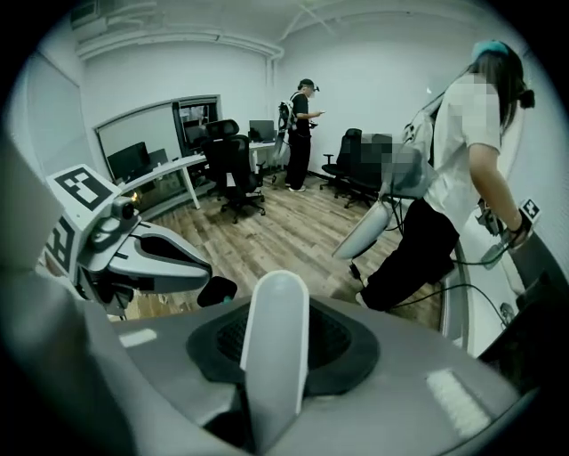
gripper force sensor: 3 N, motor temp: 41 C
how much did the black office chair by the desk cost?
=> Can't tell the chair's price from a photo.
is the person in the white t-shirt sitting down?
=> No, they're on their feet, leaning forward.
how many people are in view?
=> Two people.
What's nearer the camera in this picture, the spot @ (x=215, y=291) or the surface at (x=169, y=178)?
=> The spot @ (x=215, y=291).
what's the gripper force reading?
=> The gripper force reads 3 N.
